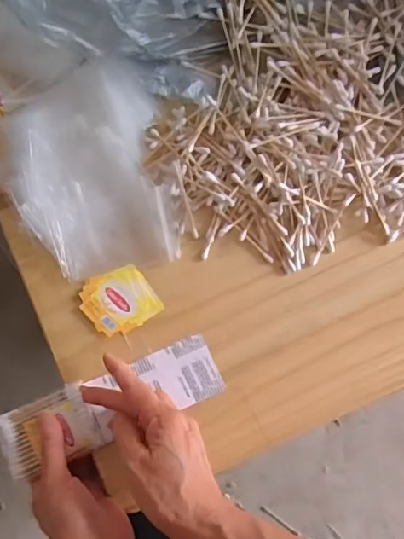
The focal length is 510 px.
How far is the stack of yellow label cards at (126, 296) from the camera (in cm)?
45.1
